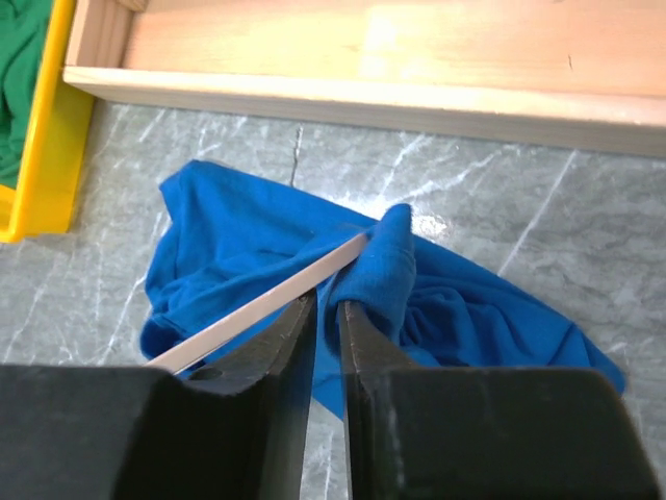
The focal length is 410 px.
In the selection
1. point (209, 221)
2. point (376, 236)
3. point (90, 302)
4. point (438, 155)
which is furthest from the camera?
point (90, 302)

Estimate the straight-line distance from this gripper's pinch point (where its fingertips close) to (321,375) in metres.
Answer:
0.174

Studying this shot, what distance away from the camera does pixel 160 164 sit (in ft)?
1.360

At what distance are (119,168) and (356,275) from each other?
39.5 centimetres

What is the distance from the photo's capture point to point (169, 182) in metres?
0.378

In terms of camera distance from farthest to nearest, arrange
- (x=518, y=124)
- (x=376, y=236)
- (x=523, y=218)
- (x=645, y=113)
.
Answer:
1. (x=523, y=218)
2. (x=518, y=124)
3. (x=645, y=113)
4. (x=376, y=236)

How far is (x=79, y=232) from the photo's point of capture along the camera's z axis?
458 millimetres

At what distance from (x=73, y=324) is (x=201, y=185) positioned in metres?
0.240

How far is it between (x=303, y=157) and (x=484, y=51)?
0.160 meters

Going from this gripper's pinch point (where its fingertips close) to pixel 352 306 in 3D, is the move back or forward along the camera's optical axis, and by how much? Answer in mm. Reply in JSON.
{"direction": "back", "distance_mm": 25}

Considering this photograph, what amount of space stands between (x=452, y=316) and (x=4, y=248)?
1.839 ft

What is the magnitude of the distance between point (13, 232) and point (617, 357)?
20.85 inches

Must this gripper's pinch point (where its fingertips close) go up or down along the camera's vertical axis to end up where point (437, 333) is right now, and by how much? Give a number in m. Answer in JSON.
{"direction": "down", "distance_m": 0.037}

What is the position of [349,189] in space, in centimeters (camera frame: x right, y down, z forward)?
(0.7, -4.7, 33.0)

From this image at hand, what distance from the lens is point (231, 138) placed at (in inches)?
14.99

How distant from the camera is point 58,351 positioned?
458 millimetres

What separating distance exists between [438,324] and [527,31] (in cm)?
20.9

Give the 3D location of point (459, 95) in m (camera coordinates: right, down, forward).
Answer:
(0.072, -0.093, 0.248)

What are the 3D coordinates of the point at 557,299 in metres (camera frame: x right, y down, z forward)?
(0.142, 0.034, 0.266)

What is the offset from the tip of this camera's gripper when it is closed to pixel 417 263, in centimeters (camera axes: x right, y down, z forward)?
(6.1, -0.7, 14.6)

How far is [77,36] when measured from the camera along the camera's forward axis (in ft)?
1.308

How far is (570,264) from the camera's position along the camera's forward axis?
0.264 m

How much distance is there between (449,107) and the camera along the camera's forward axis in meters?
0.250

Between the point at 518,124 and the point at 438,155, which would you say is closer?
the point at 518,124

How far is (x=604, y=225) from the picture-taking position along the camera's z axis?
0.847 ft

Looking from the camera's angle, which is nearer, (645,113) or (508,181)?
(645,113)

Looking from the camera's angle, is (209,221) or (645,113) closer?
(645,113)
